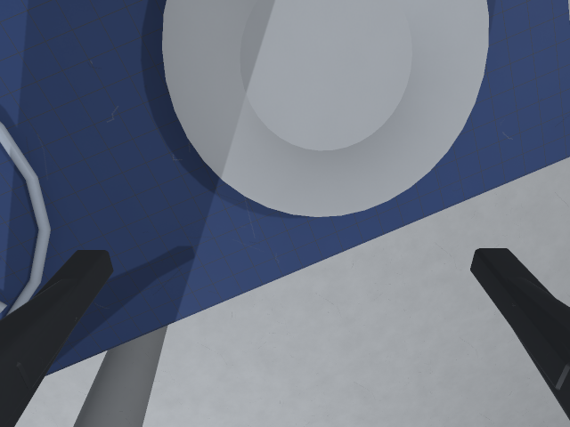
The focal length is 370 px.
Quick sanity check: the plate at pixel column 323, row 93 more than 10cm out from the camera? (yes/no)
yes
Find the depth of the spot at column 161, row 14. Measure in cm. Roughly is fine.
17cm, roughly.
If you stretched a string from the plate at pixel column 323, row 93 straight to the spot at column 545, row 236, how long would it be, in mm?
1261mm
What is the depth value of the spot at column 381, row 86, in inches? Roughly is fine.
Roughly 7in from the viewpoint.
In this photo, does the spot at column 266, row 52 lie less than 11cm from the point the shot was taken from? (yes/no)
no
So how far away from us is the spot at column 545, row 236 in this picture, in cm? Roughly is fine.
Depth: 116cm.
